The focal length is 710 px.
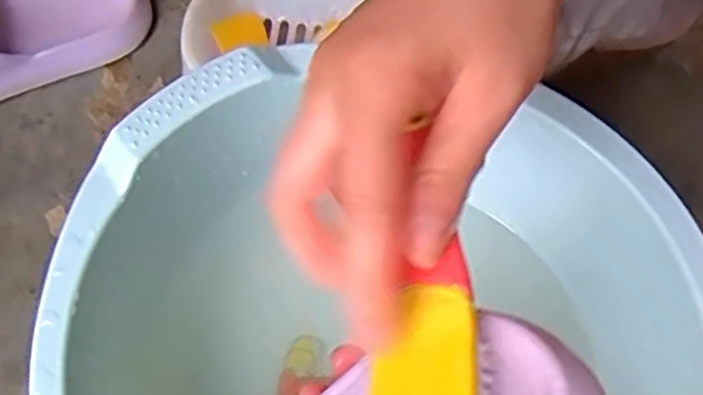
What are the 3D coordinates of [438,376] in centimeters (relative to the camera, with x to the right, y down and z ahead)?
(2.7, 5.6, 21.8)

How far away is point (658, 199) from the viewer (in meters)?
0.402

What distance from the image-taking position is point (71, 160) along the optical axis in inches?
21.27

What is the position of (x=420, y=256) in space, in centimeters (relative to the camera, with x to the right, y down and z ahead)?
(2.2, 1.9, 22.9)

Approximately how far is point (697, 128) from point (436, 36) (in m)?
0.438

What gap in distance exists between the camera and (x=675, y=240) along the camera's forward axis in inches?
15.52

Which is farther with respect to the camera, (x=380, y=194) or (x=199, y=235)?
(x=199, y=235)

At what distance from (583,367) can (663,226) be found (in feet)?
0.655

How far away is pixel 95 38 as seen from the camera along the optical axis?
56.3cm

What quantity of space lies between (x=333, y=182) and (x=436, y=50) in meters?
0.056

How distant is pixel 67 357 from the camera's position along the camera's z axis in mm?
349

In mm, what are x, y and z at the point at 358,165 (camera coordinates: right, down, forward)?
(2, -9, 213)

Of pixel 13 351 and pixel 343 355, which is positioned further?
pixel 13 351

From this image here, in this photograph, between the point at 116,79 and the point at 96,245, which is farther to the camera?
the point at 116,79

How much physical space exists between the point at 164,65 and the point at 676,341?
43.1 centimetres

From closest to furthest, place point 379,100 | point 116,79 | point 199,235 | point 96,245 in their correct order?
point 379,100 < point 96,245 < point 199,235 < point 116,79

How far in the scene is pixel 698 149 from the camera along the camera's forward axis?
1.866 ft

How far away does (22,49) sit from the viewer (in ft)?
1.792

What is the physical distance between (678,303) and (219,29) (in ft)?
1.242

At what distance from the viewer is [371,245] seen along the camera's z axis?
0.217 m

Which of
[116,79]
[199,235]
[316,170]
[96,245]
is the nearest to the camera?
[316,170]

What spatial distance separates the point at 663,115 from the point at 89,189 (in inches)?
17.67

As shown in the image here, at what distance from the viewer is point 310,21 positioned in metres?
0.571
